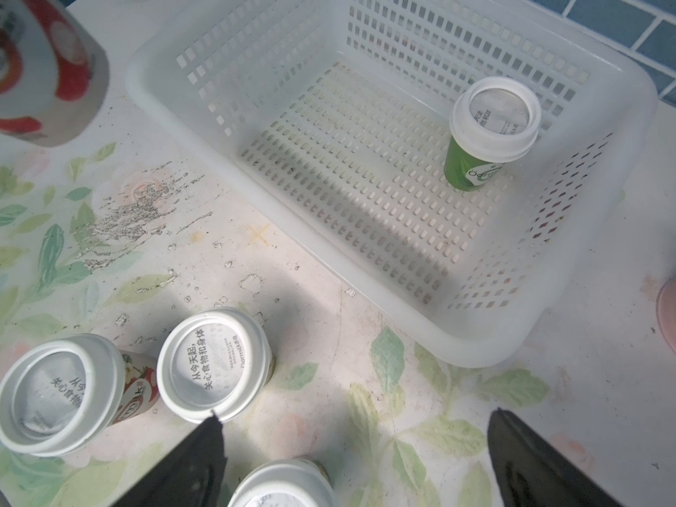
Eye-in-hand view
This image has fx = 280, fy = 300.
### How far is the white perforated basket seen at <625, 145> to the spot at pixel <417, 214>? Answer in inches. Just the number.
6.3

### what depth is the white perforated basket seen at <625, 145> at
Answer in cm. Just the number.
19.1

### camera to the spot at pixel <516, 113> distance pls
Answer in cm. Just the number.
23.8

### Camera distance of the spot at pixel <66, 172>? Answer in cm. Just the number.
34.2

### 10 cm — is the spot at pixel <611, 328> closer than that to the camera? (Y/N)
N

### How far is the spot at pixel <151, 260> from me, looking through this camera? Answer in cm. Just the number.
30.0

